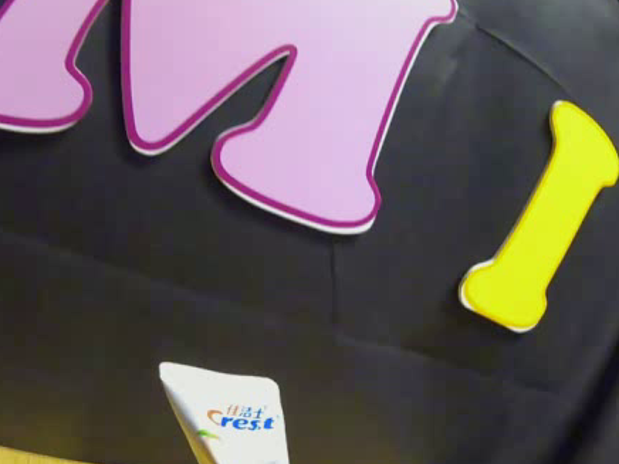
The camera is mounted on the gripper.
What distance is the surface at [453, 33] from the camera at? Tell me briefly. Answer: Along the camera's viewing axis, the surface at [453, 33] is 39.5 centimeters out.
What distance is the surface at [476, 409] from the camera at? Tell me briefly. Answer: Along the camera's viewing axis, the surface at [476, 409] is 51.8 centimeters out.
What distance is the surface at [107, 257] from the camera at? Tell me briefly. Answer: Along the camera's viewing axis, the surface at [107, 257] is 31.8 centimeters out.
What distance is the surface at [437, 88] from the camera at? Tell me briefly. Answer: Along the camera's viewing axis, the surface at [437, 88] is 39.8 centimeters out.
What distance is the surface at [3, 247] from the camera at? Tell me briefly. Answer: Along the camera's viewing axis, the surface at [3, 247] is 28.3 centimeters out.
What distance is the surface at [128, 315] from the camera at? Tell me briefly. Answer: Along the camera's viewing axis, the surface at [128, 315] is 33.3 centimeters out.
